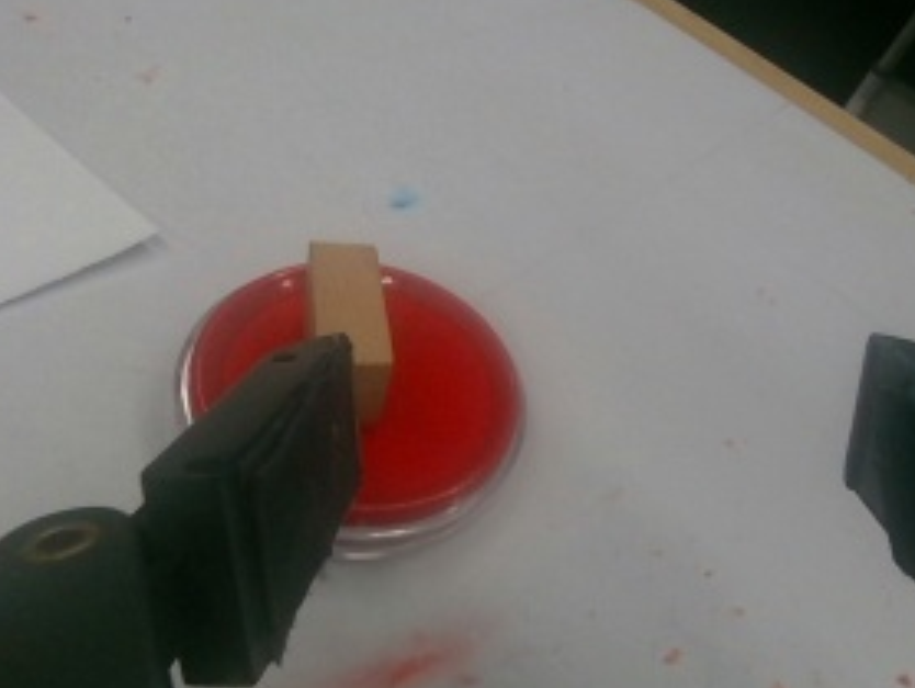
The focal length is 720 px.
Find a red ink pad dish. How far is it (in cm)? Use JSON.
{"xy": [439, 442], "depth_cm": 16.3}
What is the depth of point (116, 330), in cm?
17.1
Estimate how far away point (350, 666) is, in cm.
14.0
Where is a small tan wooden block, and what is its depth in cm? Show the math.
Position in the image: (343, 284)
Opposite edges: (336, 245), (363, 424)
Size in pixels = √((363 - 336)² + (424 - 245)²) = 181 px
Actual size ≈ 4.0 cm
Depth = focal length · actual size / size in pixels = 720 · 4.0 / 181 = 15.9 cm
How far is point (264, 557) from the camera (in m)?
0.07
